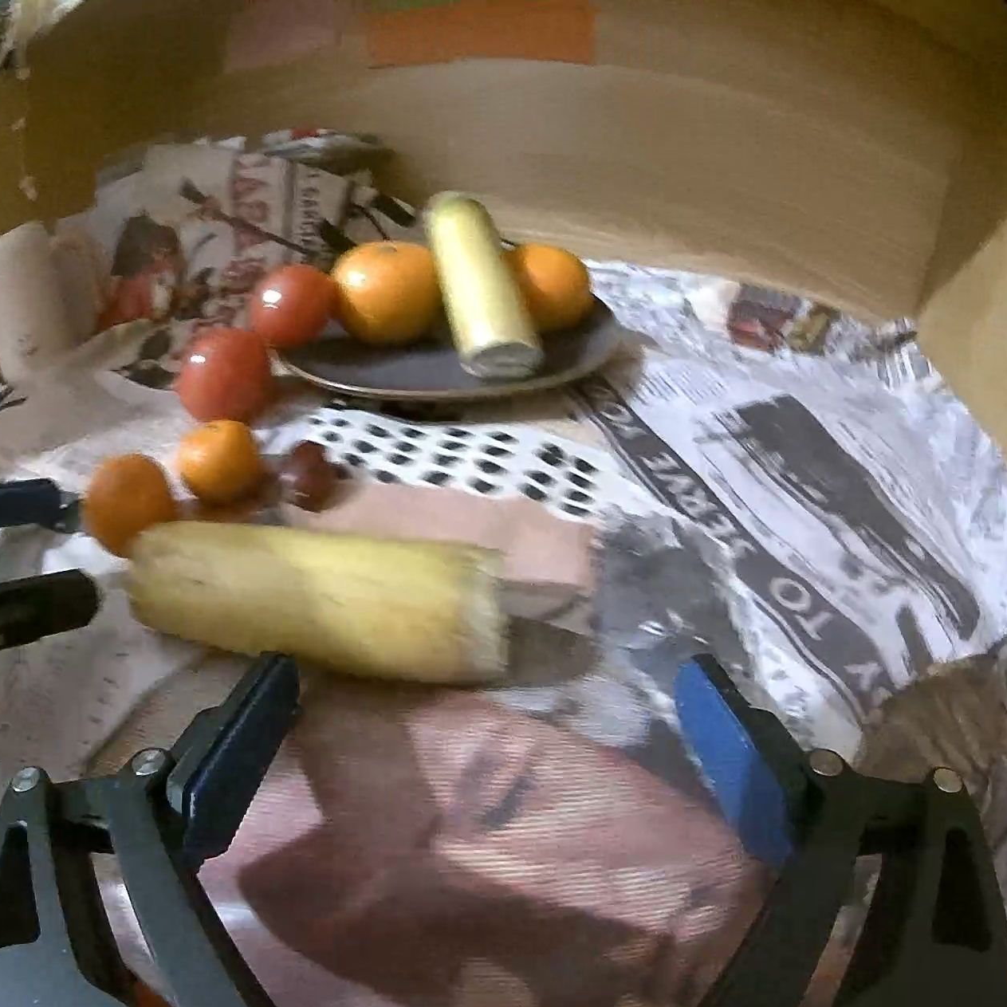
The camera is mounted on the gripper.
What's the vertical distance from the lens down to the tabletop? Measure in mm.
112mm.
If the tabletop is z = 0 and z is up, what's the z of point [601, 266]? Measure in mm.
30mm.
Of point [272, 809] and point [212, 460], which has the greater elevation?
Point [212, 460].
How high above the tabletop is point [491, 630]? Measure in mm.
23mm.
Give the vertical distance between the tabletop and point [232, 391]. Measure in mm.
21mm.
